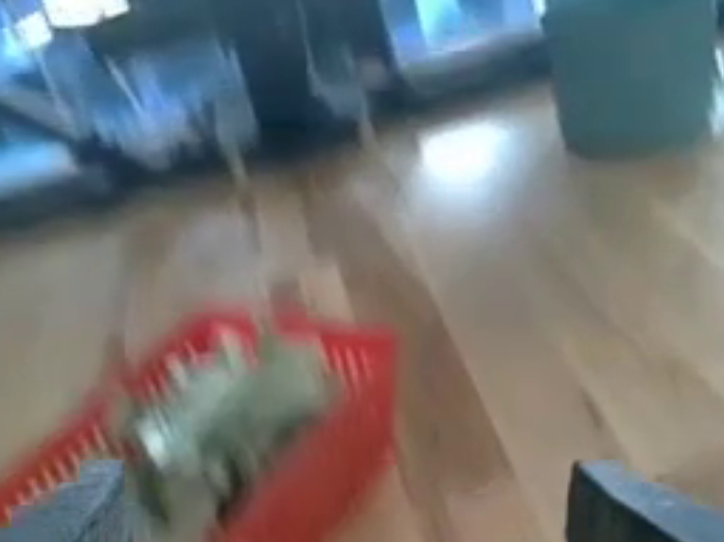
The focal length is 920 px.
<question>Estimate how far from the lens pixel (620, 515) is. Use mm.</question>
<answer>Roughly 93 millimetres.</answer>
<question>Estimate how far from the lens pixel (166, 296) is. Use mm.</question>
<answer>Roughly 579 millimetres.</answer>
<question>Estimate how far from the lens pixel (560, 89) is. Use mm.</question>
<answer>Roughly 621 millimetres.</answer>
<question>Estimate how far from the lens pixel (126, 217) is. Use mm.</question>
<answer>Roughly 714 millimetres.</answer>
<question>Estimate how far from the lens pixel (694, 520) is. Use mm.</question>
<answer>Roughly 89 millimetres.</answer>
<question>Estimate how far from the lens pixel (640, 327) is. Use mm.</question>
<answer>Roughly 442 millimetres.</answer>
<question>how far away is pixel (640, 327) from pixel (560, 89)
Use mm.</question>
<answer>Roughly 229 millimetres.</answer>
